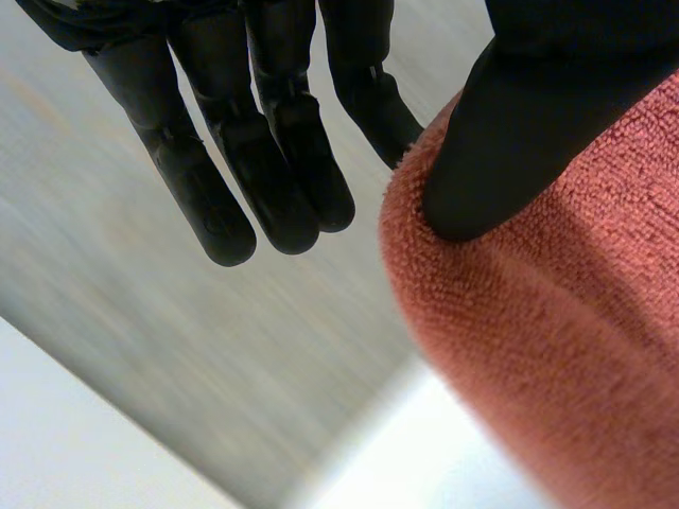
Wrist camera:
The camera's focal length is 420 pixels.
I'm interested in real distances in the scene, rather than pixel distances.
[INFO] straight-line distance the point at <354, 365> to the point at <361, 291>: 4.2in
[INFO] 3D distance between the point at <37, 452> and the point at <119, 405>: 4.9in
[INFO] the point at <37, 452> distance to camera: 16.5in
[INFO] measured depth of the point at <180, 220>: 21.2in
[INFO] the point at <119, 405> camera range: 21.4in
